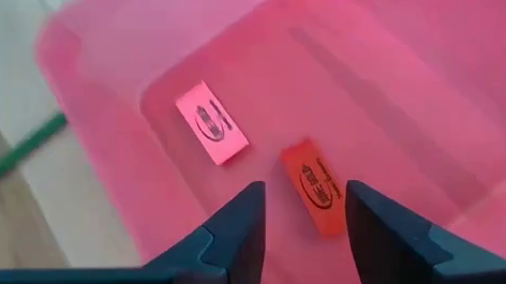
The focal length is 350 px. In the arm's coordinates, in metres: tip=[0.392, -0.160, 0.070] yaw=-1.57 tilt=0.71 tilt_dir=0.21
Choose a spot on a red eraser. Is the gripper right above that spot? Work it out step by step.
Red eraser: at (314, 188)
Where the gripper would land: (321, 218)
Error right in the picture ≈ -0.003 m
Error up in the picture ≈ 0.015 m
Picture right, in the arm's axes = (cos(yaw), sin(yaw)) = (cos(-1.57), sin(-1.57)) = (0.001, -1.000)
Picture up, in the arm's axes = (-sin(yaw), cos(yaw)) = (1.000, 0.001)
Move = error right × picture right + error up × picture up = -0.003 × (0.001, -1.000) + 0.015 × (1.000, 0.001) = (0.015, 0.003) m
Target = tip + move = (0.392, -0.160) + (0.015, 0.003) = (0.407, -0.157) m
Distance to move = √(0.015² + 0.003²) = 0.015 m
Lined up (within 0.02 m)? 0.015 < 0.02, so yes
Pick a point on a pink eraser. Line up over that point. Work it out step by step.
Pink eraser: at (212, 123)
Where the gripper would land: (321, 218)
Error right in the picture ≈ -0.057 m
Error up in the picture ≈ 0.051 m
Picture right, in the arm's axes = (cos(yaw), sin(yaw)) = (cos(-1.57), sin(-1.57)) = (0.001, -1.000)
Picture up, in the arm's axes = (-sin(yaw), cos(yaw)) = (1.000, 0.001)
Move = error right × picture right + error up × picture up = -0.057 × (0.001, -1.000) + 0.051 × (1.000, 0.001) = (0.051, 0.057) m
Target = tip + move = (0.392, -0.160) + (0.051, 0.057) = (0.443, -0.103) m
Distance to move = √(0.051² + 0.057²) = 0.076 m
Lined up before the move (within 0.02 m)? 0.076 ≥ 0.02, so no
